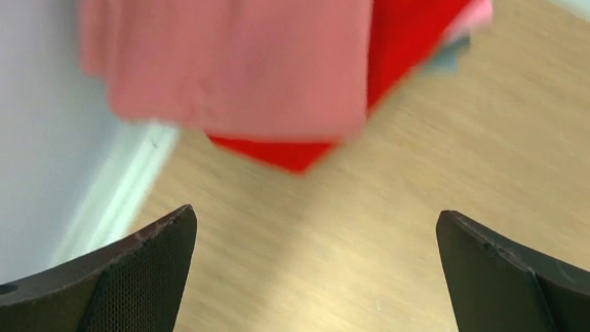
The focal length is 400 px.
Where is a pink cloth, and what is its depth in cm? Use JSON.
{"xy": [227, 26], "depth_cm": 31.3}
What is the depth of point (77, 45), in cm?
34.0
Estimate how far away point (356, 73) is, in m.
0.308
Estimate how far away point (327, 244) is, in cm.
44.2
